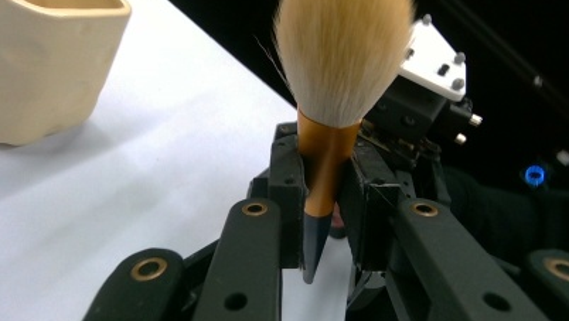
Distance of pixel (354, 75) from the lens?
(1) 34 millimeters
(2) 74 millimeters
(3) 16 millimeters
2
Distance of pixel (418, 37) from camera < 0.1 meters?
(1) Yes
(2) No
2
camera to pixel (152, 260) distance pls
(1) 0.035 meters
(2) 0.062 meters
2
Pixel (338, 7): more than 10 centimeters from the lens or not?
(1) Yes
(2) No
2
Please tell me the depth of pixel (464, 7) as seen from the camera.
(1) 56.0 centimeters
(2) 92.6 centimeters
2
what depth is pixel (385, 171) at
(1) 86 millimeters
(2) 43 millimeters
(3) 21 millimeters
1
